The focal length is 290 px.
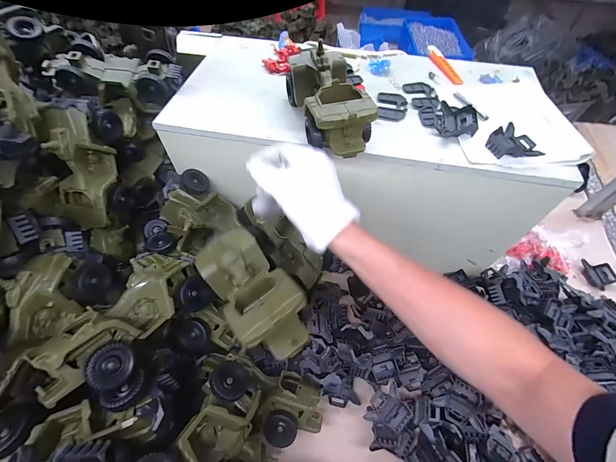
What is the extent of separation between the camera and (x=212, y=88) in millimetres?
492

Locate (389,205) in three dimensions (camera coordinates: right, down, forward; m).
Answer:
(0.158, -0.049, 0.571)

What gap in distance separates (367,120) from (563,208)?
2.331 ft

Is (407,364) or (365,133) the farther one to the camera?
(407,364)

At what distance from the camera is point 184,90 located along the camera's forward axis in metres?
0.485

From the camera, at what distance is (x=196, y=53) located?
0.548 meters

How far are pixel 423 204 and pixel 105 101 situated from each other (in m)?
0.560

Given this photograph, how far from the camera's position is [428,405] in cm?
43.9

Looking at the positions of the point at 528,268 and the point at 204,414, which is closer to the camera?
the point at 204,414

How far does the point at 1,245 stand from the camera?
0.352m

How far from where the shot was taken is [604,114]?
5.820 feet

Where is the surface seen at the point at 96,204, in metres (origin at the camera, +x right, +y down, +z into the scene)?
(-0.314, -0.039, 0.437)

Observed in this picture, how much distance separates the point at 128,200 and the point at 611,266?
922mm

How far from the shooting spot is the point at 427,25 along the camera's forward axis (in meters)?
2.282

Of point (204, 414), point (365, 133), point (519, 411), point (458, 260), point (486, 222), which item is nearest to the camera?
point (519, 411)

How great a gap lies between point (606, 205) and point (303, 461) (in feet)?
2.558

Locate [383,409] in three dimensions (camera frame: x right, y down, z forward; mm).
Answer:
(111, 264, 434)

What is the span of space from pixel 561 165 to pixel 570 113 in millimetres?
1865

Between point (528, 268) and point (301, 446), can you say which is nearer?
point (301, 446)

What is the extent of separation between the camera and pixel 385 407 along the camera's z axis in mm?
433

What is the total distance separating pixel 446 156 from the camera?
39.8 cm

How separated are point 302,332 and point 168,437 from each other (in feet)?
0.584

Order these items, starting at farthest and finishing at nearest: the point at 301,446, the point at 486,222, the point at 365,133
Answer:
the point at 486,222 > the point at 301,446 > the point at 365,133
